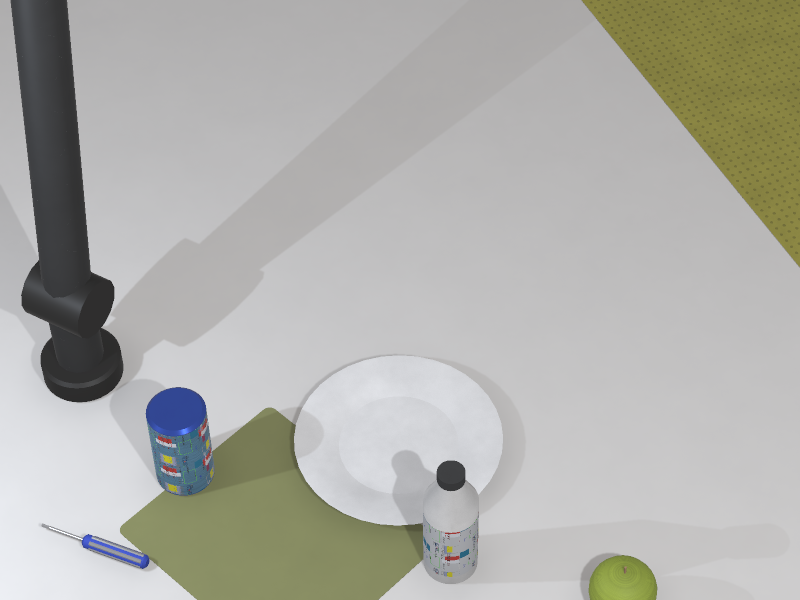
<question>Find the depth of the bottle at (450,525). Report lengths in m. Leave out the unit.</question>
<answer>2.27</answer>
<question>distance from camera to the plate at (394,436), in m? Leave out the unit.</question>
<answer>2.48</answer>
<question>If I'm looking through this camera, how far away is the point at (163,436), in m? Leave out the unit.</question>
<answer>2.34</answer>
<question>What depth does the camera see the screwdriver at (108,549) at, in m? Leave out the unit.</question>
<answer>2.37</answer>
<question>Give me the depth of the can at (180,441). Report lengths in m. Leave out the unit.</question>
<answer>2.35</answer>
<question>Depth estimate for the point at (485,179), please. Report lengths in m. Leave out the unit.</question>
<answer>2.73</answer>
<question>What distance is the point at (93,350) from the camera at, in m? Leave out the unit.</question>
<answer>2.49</answer>
